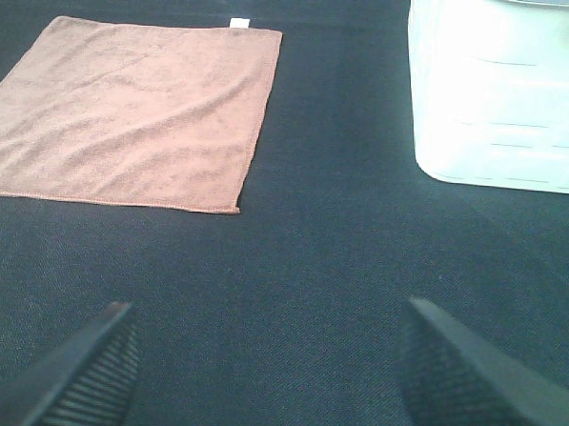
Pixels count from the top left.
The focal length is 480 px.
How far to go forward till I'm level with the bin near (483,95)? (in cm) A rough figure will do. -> 28 centimeters
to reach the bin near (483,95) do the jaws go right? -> Yes
